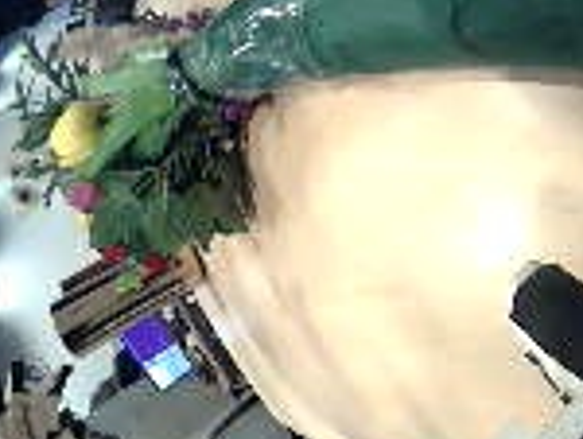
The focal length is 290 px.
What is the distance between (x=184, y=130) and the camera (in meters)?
0.194

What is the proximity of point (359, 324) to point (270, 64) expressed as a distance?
17.0cm

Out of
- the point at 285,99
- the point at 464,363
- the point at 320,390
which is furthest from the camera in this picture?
the point at 320,390

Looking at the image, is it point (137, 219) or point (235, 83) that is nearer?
point (235, 83)

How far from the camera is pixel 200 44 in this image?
110 mm

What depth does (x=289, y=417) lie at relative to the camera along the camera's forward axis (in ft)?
1.932

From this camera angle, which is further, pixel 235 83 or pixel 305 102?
pixel 305 102

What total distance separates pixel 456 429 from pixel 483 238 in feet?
0.478

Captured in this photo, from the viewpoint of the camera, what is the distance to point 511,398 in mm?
103

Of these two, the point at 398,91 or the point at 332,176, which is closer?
the point at 398,91

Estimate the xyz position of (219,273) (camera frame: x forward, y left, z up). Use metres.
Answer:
(0.489, 0.118, -0.083)

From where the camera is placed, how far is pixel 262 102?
208 mm

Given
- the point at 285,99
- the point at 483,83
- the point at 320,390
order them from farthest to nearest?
the point at 320,390, the point at 285,99, the point at 483,83

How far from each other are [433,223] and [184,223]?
16.8 cm

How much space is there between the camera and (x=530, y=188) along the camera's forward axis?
0.260 ft

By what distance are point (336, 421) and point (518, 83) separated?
1.328 ft

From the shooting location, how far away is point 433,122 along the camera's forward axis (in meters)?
0.106

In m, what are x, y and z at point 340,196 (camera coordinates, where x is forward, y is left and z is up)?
(0.169, -0.027, 0.013)

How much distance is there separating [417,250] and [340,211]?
0.180ft

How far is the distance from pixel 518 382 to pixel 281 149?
7.78 inches

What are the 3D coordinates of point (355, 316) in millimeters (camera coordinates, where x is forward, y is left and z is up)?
(197, -42, -67)

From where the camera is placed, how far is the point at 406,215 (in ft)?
0.434

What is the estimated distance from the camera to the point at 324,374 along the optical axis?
0.292 m
